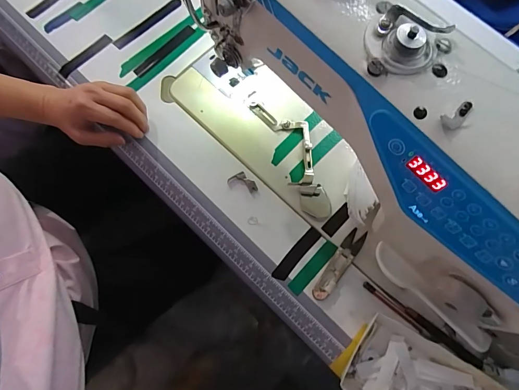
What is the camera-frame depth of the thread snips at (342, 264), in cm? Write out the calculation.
Edges: (366, 231), (319, 300)
True size across the line of sight: about 10.3 cm
Apparent size = sqrt((366 - 319)^2 + (300 - 231)^2) = 83 px
Focal length: about 340 px
Depth = focal length * true size / apparent size = 340 * 10.3 / 83 = 42.2 cm
